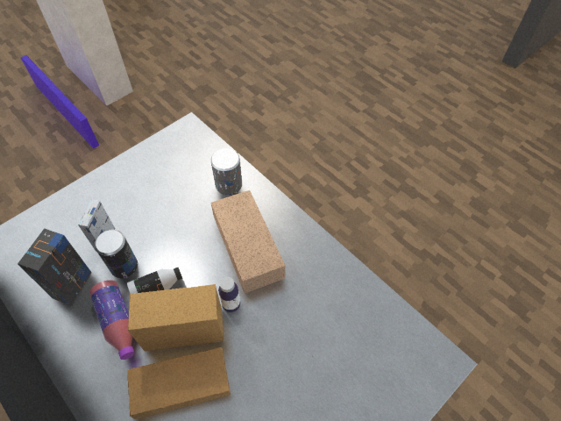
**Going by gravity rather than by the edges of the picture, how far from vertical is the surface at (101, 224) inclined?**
0 degrees

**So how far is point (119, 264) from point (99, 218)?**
128 millimetres

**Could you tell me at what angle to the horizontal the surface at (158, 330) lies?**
88 degrees

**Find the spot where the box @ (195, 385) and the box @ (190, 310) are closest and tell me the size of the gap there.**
24 millimetres

